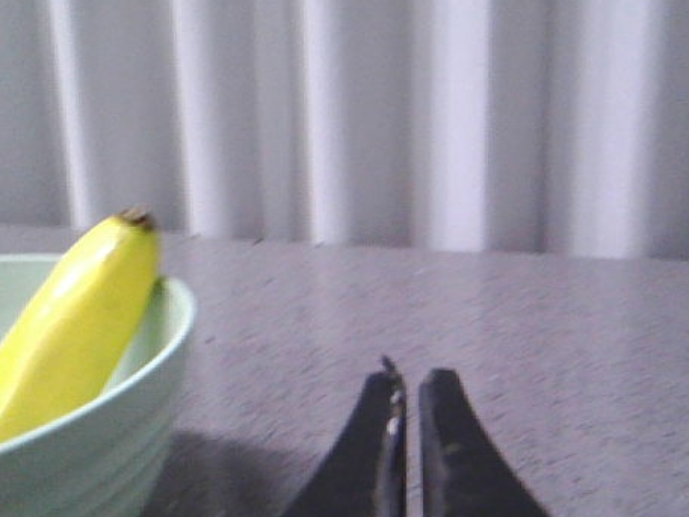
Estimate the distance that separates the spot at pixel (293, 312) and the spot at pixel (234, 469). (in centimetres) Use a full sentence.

The spot at pixel (234, 469) lies at a distance from the spot at pixel (293, 312) of about 19.8 centimetres.

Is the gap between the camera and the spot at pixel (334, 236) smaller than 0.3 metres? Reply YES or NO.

NO.

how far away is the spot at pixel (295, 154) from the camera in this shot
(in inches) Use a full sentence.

The estimated depth of the spot at pixel (295, 154) from the camera is 27.9 inches.

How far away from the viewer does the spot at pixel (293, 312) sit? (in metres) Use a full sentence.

From the viewpoint of this photo, the spot at pixel (293, 312) is 0.537 metres away.

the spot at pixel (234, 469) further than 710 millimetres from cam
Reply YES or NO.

NO.

